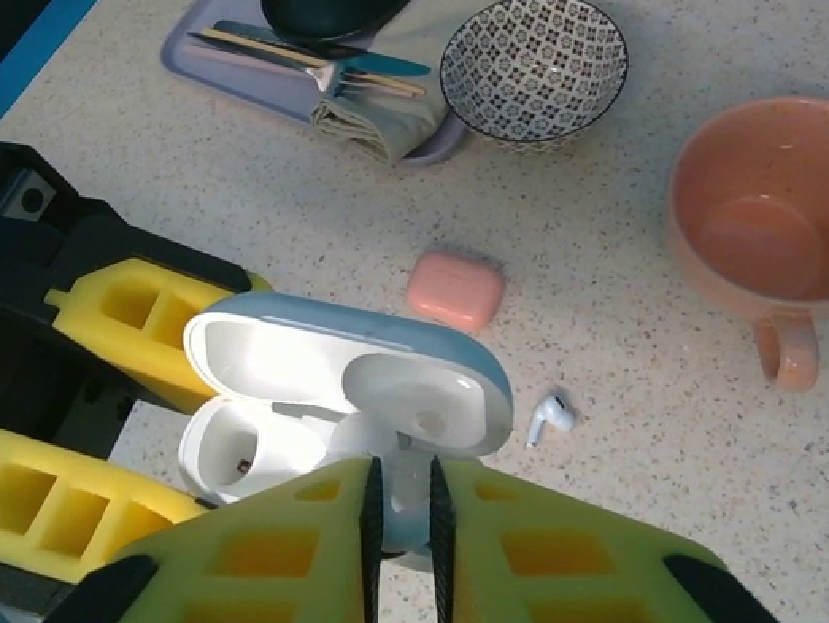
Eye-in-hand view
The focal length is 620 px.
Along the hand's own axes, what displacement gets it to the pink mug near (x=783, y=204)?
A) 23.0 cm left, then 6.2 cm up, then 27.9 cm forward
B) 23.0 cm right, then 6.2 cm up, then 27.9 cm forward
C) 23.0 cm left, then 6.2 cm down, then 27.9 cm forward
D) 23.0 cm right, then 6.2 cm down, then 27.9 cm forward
D)
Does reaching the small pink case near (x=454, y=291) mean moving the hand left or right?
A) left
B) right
B)
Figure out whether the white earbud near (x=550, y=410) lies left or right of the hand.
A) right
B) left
A)
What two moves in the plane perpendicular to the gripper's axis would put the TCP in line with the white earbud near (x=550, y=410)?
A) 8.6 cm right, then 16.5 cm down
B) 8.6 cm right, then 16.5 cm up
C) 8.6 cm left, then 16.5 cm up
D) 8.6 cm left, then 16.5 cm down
A)
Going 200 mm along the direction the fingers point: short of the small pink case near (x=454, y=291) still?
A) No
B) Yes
B)
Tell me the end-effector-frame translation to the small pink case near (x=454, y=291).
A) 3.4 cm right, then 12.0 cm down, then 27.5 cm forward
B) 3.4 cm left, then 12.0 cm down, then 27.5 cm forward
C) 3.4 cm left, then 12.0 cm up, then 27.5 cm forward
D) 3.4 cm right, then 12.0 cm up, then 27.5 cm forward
A)
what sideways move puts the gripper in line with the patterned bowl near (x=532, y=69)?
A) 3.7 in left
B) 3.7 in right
B)
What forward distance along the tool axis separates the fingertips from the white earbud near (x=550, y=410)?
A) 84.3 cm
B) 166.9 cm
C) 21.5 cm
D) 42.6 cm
C)
